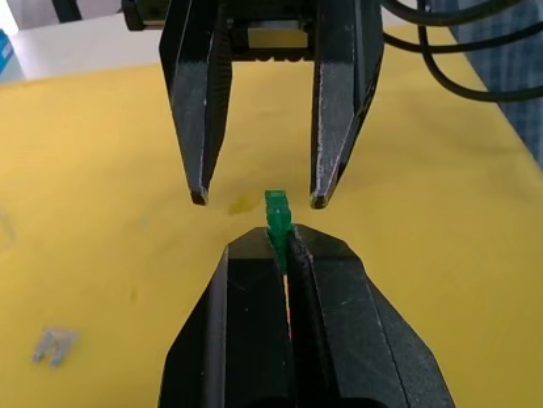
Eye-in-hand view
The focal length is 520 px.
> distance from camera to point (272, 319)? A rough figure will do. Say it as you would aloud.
Seven centimetres
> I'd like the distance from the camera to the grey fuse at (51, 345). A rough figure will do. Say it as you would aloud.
Twenty-four centimetres
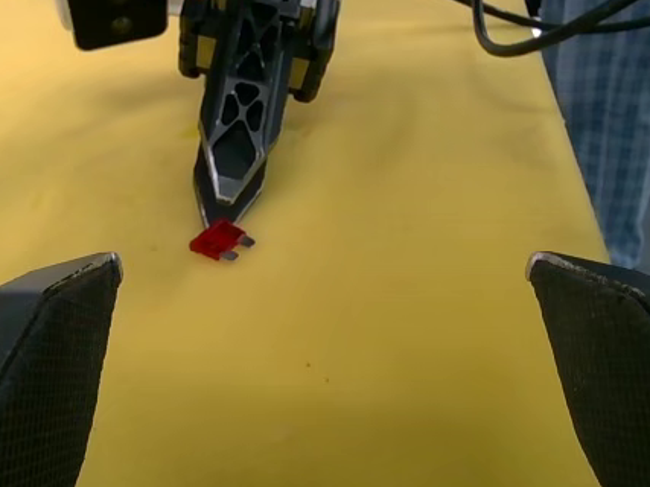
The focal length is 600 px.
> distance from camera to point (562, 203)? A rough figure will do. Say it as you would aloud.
Twenty-four centimetres
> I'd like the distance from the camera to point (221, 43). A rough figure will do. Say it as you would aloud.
Twenty-two centimetres
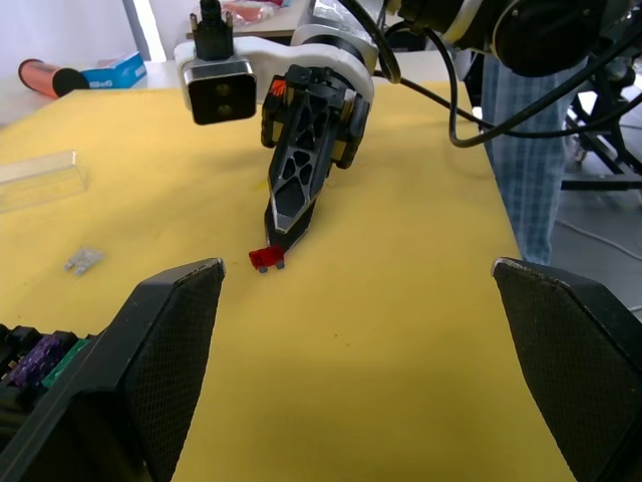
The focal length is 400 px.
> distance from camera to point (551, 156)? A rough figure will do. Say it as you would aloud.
Ninety-one centimetres
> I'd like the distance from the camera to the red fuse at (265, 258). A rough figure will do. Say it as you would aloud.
Twenty-two centimetres
